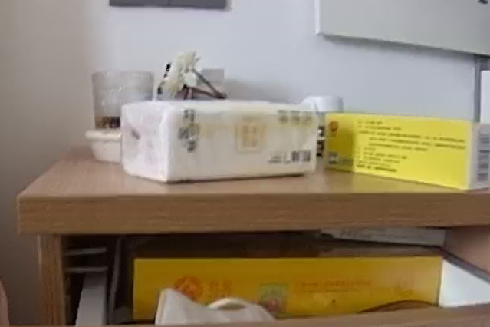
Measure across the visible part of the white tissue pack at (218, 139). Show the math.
Real span ≈ 15.7 cm
Endpoints: (121, 141), (316, 139)
Span in pixels = √((316 − 121)² + (141 − 139)²) = 195 px
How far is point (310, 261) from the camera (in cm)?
44.5
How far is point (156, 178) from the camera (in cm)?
41.2
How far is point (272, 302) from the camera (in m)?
0.443
